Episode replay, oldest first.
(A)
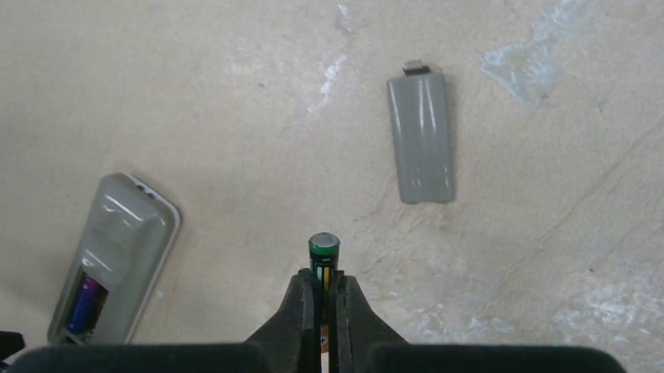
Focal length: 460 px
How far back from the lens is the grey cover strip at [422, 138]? In camera coordinates, the grey cover strip at [422, 138] has a depth of 0.195 m.
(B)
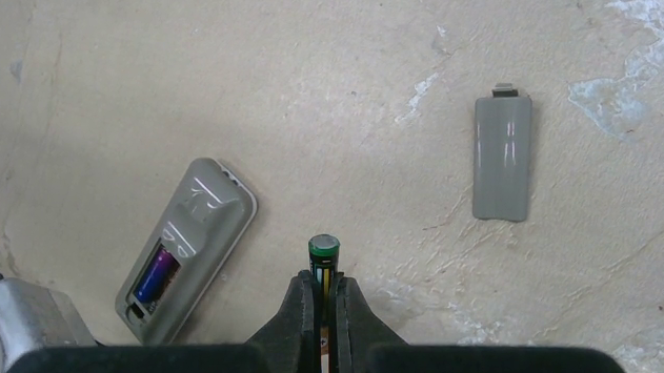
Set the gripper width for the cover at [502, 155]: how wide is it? A grasp on the cover at [502, 155] requires a jaw opening of about 0.024 m.
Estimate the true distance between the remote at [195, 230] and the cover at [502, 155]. Between the remote at [195, 230] and the cover at [502, 155], the distance is 0.173 m.
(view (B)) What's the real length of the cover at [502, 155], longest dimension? The span of the cover at [502, 155] along its longest direction is 0.061 m.
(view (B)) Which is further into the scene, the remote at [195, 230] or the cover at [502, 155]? Between the remote at [195, 230] and the cover at [502, 155], the more distant from the lens is the remote.
